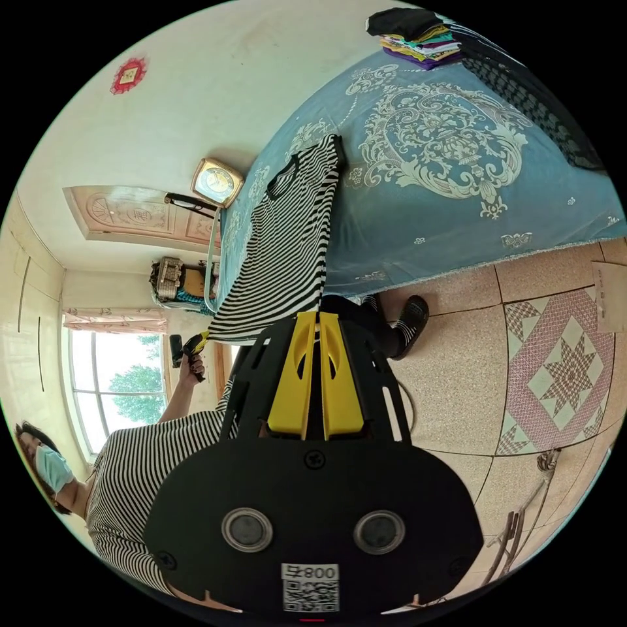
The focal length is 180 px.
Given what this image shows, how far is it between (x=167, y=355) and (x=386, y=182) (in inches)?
118.13

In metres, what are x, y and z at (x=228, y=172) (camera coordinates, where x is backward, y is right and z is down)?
(-0.760, -0.484, -0.814)

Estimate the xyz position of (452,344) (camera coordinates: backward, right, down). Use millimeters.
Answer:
(-506, 457, 88)

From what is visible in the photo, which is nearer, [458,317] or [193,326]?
[458,317]

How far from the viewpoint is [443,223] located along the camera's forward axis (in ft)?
0.663

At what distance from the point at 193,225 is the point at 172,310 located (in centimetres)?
145.3

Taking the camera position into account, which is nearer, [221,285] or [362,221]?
[362,221]

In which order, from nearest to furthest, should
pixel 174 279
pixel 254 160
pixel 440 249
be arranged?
pixel 440 249, pixel 254 160, pixel 174 279

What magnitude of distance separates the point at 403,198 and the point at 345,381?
267 millimetres

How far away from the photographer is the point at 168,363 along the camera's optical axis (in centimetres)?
208.5

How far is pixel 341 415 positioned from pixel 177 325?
2.924 meters

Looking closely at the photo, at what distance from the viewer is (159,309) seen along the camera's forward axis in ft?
6.566

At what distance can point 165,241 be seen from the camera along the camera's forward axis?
1426mm

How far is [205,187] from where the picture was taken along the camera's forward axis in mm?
844

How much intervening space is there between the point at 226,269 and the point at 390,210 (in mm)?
887

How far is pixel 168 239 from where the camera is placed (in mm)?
1441

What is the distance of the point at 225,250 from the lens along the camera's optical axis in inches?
37.22

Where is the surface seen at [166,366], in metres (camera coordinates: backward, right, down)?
(-2.059, -2.154, 0.692)

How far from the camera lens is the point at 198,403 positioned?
2240 millimetres

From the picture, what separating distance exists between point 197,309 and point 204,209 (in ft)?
4.798

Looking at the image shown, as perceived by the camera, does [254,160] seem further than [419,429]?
Yes

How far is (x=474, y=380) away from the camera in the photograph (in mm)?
438

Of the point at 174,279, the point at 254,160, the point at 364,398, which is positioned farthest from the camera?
the point at 174,279
